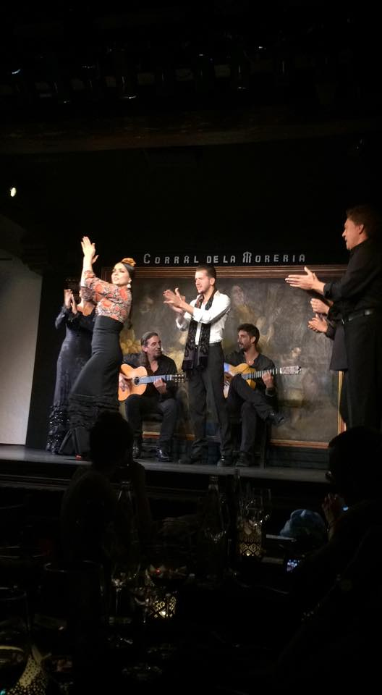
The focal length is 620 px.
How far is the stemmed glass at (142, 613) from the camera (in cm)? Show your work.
Endpoints: (146, 568), (142, 681)
Physical size ~ 20.1 cm
Size in the image = sqrt((146 - 142)**2 + (681 - 568)**2) = 113 px
Distance from the camera = focal length * physical size / size in the image = 620 * 20.1 / 113 = 110.3 cm
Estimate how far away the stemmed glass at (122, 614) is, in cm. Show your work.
Endpoints: (126, 564), (118, 647)
Physical size ~ 16.6 cm
Size in the image = sqrt((126 - 118)**2 + (647 - 564)**2) = 83 px
Distance from the camera = focal length * physical size / size in the image = 620 * 16.6 / 83 = 124.0 cm
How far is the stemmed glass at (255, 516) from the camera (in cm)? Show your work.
Endpoints: (256, 486), (250, 558)
Physical size ~ 23.8 cm
Size in the image = sqrt((256 - 250)**2 + (558 - 486)**2) = 72 px
Distance from the camera = focal length * physical size / size in the image = 620 * 23.8 / 72 = 204.9 cm
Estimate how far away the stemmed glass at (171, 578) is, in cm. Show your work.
Endpoints: (183, 516), (161, 639)
Physical size ~ 25.9 cm
Size in the image = sqrt((183 - 161)**2 + (639 - 516)**2) = 125 px
Distance from the camera = focal length * physical size / size in the image = 620 * 25.9 / 125 = 128.5 cm
